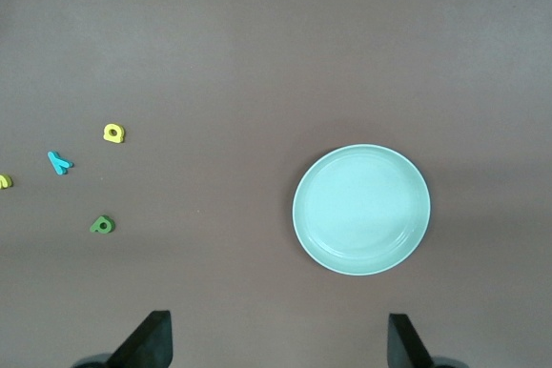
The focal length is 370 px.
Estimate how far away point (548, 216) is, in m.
0.554
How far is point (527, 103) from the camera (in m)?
0.514
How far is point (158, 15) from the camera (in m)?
0.483
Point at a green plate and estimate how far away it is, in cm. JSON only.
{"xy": [360, 205], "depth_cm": 54.3}
